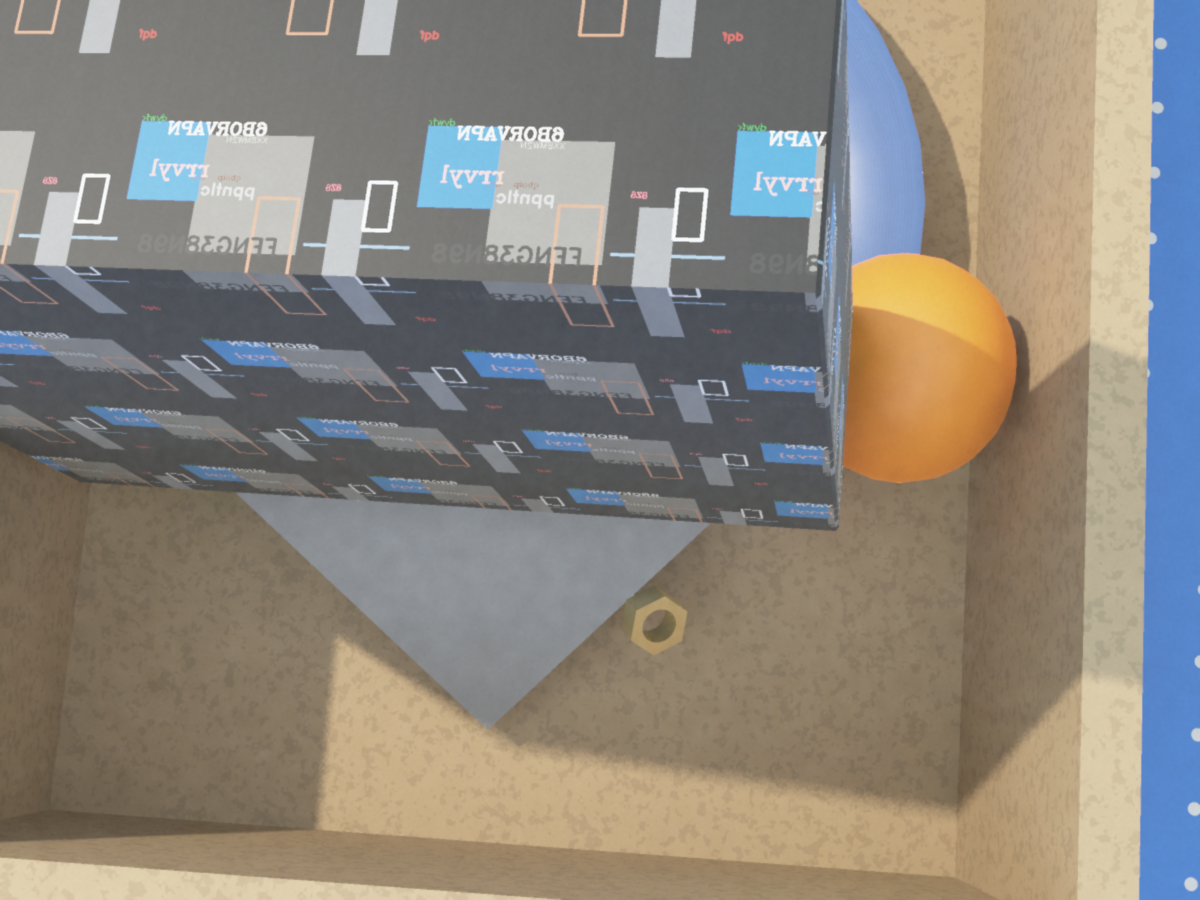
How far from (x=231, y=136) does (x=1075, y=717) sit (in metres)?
0.228

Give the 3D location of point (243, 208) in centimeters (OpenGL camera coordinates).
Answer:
(-5.9, 4.0, -25.3)

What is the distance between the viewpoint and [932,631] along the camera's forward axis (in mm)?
469

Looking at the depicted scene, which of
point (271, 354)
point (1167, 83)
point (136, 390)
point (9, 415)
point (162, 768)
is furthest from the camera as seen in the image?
point (1167, 83)

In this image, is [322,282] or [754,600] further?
[754,600]

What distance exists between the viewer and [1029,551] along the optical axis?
403 millimetres

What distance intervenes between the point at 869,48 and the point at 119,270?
0.290 metres

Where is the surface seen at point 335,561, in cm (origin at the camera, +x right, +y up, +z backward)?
(-7.6, -3.2, -44.1)

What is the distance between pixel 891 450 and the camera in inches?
15.95

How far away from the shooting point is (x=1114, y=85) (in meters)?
0.374

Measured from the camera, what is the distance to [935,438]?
40.2cm

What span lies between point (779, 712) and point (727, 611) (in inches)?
1.35

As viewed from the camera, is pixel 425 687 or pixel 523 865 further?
pixel 425 687

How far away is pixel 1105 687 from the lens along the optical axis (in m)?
0.351

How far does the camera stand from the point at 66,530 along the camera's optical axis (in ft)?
1.500

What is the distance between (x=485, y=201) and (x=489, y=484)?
5.59 inches

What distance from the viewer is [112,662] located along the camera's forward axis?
0.467 meters
